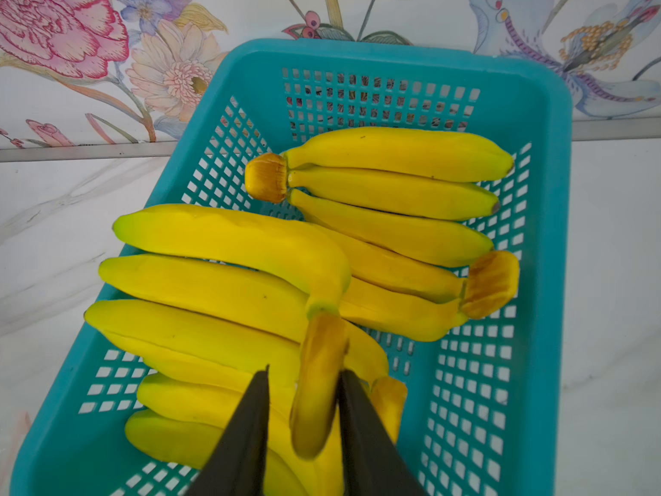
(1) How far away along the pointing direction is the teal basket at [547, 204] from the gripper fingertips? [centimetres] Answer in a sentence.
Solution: Counting only the direction the gripper points, the teal basket at [547, 204] is ahead of the jaw tips by 9.1 cm.
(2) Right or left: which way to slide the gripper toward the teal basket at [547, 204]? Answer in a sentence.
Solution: With respect to the fingers, the teal basket at [547, 204] is located on the right.
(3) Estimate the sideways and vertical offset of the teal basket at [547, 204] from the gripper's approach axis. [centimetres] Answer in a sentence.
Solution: The in-plane displacement from the gripper axis to the teal basket at [547, 204] amounts to 13.8 cm to the right and 2.5 cm up.
